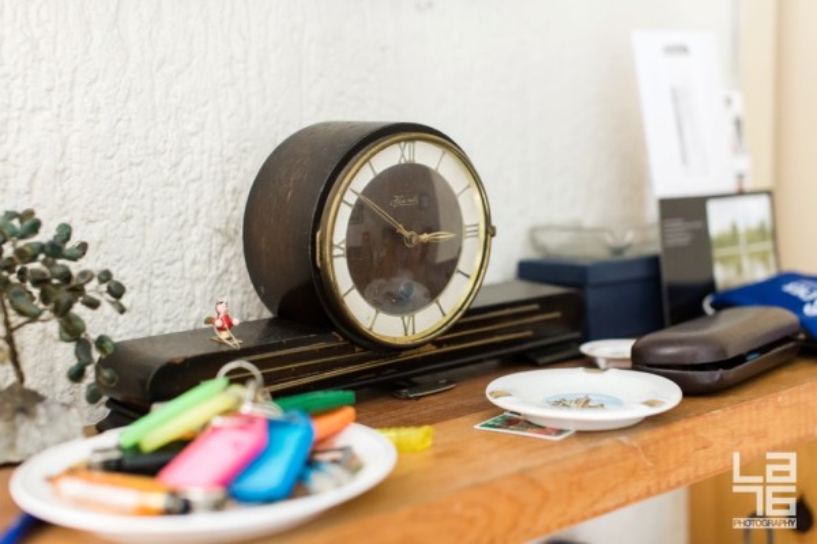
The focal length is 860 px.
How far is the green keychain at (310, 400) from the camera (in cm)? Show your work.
Endpoints: (278, 406), (355, 392)
True size ≈ 6.7 cm
Size in the image = √((355 − 278)² + (406 − 392)²) = 78 px
Depth = focal length × true size ÷ size in the image = 860 × 6.7 ÷ 78 = 73.9 cm
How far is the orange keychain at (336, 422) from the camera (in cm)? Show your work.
Endpoints: (314, 430), (356, 415)
True size ≈ 3.8 cm
Size in the image = √((356 − 314)² + (430 − 415)²) = 45 px
Depth = focal length × true size ÷ size in the image = 860 × 3.8 ÷ 45 = 72.6 cm
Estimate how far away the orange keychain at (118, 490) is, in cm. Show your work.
Endpoints: (51, 486), (188, 502)
True size ≈ 9.7 cm
Size in the image = √((188 − 51)² + (502 − 486)²) = 138 px
Depth = focal length × true size ÷ size in the image = 860 × 9.7 ÷ 138 = 60.4 cm
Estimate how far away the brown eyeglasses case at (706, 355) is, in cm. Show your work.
Endpoints: (632, 368), (796, 316)
True size ≈ 19.7 cm
Size in the image = √((796 − 632)² + (368 − 316)²) = 172 px
Depth = focal length × true size ÷ size in the image = 860 × 19.7 ÷ 172 = 98.5 cm
